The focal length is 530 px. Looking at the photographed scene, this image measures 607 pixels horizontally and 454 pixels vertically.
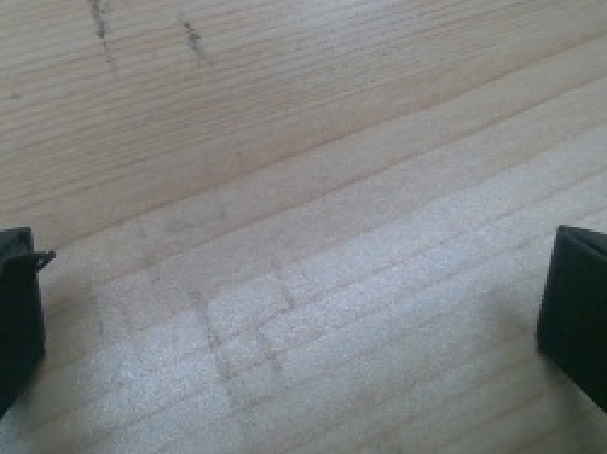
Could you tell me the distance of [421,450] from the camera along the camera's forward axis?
94 millimetres

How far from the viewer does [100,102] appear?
0.116m

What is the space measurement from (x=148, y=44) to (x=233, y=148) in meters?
0.037

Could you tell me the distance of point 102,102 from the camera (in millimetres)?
116

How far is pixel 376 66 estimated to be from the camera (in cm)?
13.2

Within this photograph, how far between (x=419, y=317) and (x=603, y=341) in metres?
0.031

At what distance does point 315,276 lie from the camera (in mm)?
105

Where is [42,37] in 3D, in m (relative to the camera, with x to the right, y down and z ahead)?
(-0.065, -0.048, 0.122)

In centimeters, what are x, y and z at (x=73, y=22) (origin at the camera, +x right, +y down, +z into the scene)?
(-5.8, -5.2, 12.5)

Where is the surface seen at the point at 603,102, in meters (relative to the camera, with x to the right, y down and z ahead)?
(0.071, -0.030, 0.136)

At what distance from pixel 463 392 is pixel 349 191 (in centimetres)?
4.5

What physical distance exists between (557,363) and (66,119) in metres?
0.111

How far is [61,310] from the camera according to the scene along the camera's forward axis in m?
0.095

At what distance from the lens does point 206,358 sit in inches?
3.74

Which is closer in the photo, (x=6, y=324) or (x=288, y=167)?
(x=6, y=324)

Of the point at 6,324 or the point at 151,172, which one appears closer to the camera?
the point at 6,324

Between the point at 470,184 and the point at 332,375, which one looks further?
the point at 470,184

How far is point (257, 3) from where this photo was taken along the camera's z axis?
0.447 ft

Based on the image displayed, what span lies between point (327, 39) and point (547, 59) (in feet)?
0.182

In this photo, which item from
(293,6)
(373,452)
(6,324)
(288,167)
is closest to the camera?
(6,324)

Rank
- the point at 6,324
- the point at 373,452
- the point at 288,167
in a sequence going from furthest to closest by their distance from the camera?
1. the point at 288,167
2. the point at 373,452
3. the point at 6,324

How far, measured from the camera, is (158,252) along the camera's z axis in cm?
10.2

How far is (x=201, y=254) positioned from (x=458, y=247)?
0.052 meters
